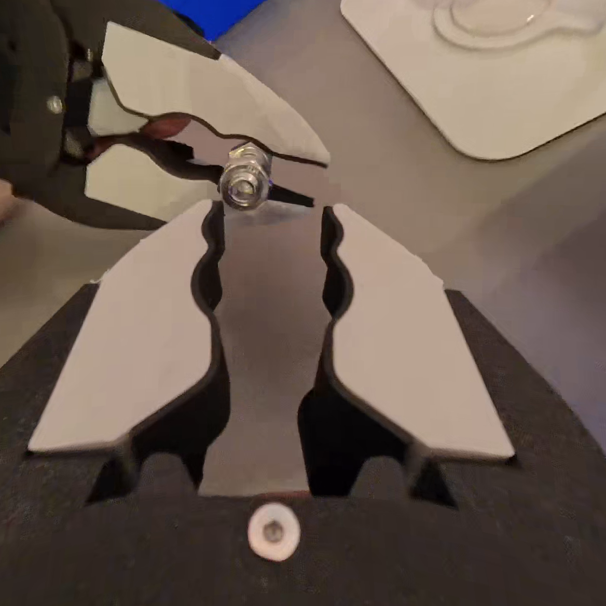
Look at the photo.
**Can you tell how far the grey table at pixel [528, 258] is from the camera?
[A] 13 inches
[B] 9 inches**
[B]

**The spot at [50, 410] further away than the spot at [404, 312]?
[A] No
[B] Yes**
[A]

**Depth of the spot at [511, 327] from the viewer?
[A] 14 inches
[B] 6 inches
[C] 9 inches**
[C]

**4.3 inches — is the spot at [226, 480] closer than that to the camera?
[A] Yes
[B] No**
[B]

**From where this photo was taken, how far away is the spot at [355, 141]?
[A] 28 inches
[B] 11 inches
[C] 18 inches**
[B]

**If I drew a straight line from the grey table at pixel [528, 258] to the spot at [226, 480], how long would it be?
[A] 8 inches
[B] 4 inches**
[A]

**Less than 2 inches between the lens and the spot at [193, 424]?
[A] Yes
[B] No**
[B]

